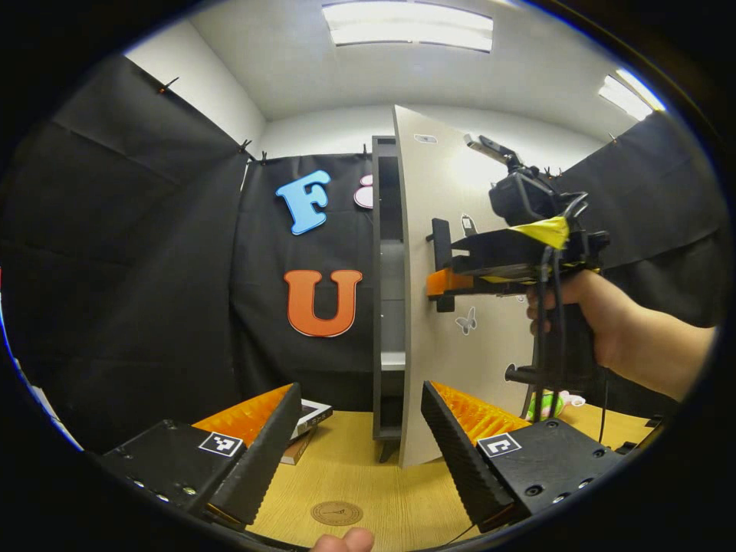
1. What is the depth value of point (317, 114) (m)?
Roughly 1.615 meters from the viewpoint.
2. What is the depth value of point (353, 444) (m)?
Roughly 0.550 meters from the viewpoint.
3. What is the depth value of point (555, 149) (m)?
Roughly 1.263 meters from the viewpoint.
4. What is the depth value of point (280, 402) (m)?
Roughly 0.118 meters from the viewpoint.
